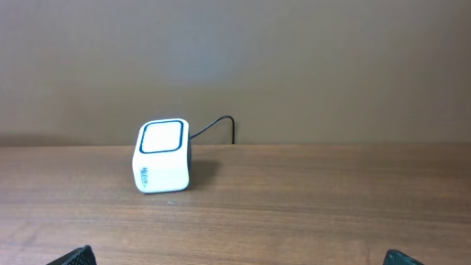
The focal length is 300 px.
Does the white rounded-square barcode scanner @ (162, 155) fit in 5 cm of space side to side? nope
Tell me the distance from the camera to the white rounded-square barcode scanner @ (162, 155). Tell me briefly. Roughly 48.2 cm.
